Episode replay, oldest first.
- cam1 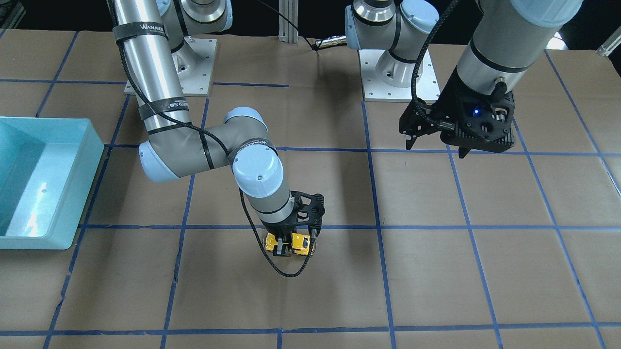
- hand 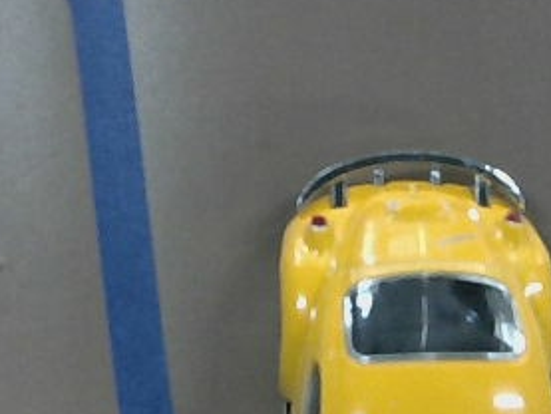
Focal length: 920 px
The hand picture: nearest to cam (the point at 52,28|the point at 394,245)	the point at 394,245
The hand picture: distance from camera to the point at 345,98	17.7 cm
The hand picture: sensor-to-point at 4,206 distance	18.1 cm
